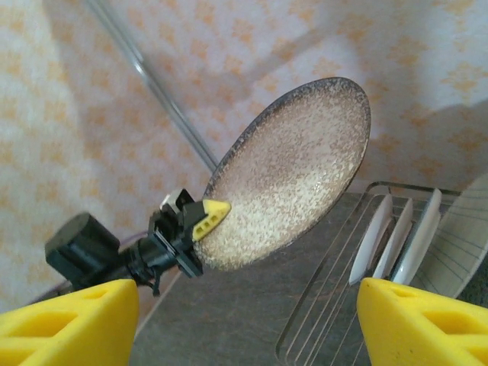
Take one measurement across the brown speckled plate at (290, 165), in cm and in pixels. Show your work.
Real size ≈ 26.5 cm
Edge pixels: (210, 265), (356, 84)
Apparent size = sqrt((356 - 210)^2 + (265 - 84)^2) = 233 px
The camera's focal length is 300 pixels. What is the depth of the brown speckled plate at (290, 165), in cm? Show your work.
Depth = focal length * real size / apparent size = 300 * 26.5 / 233 = 34.1 cm
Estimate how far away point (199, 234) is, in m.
0.385
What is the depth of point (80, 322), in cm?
6.5
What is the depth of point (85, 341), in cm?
6.5
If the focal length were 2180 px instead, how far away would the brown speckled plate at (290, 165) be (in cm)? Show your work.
Depth = focal length * real size / apparent size = 2180 * 26.5 / 233 = 247.9 cm
